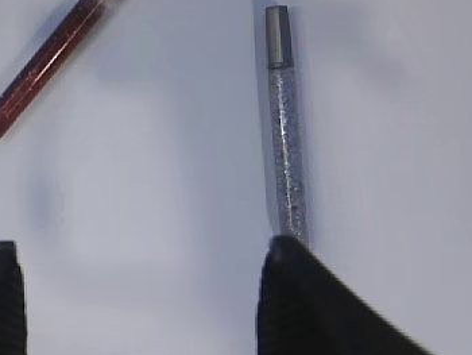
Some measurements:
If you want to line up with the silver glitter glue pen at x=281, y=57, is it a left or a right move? That's right.
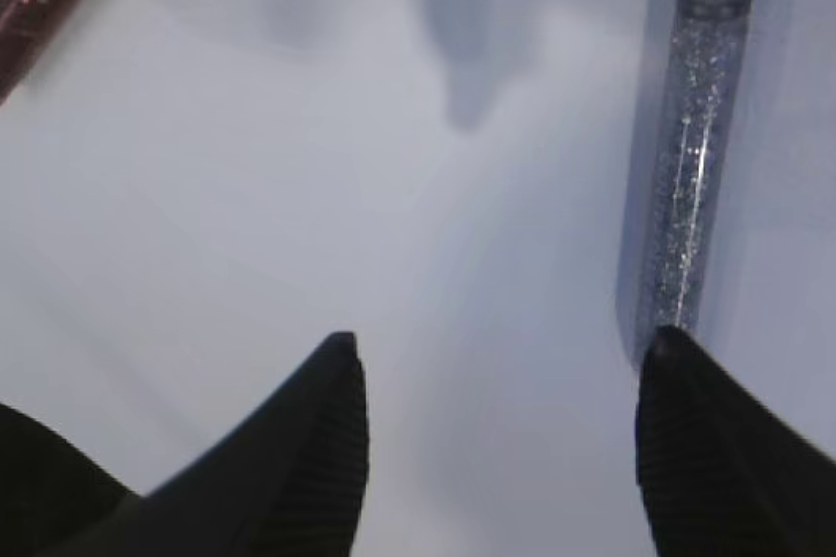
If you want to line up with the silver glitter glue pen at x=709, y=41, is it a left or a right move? That's right.
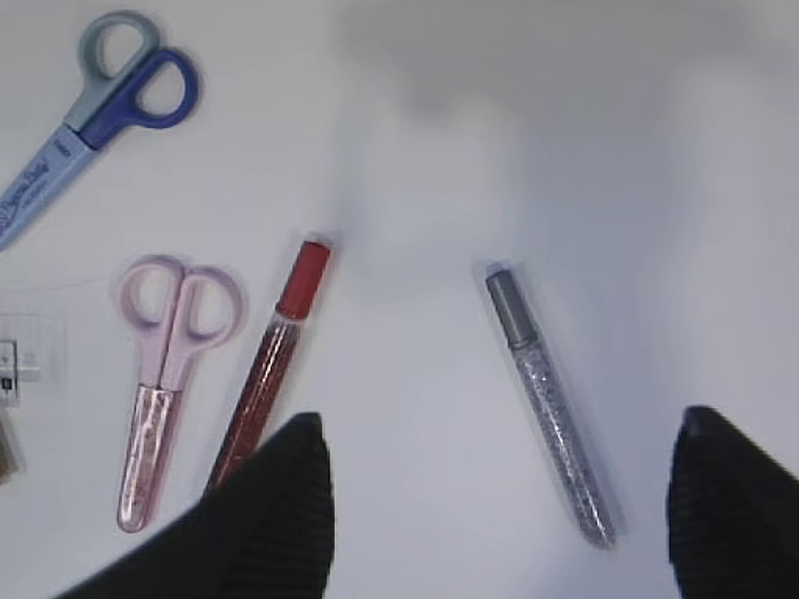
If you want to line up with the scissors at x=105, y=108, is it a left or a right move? That's left.
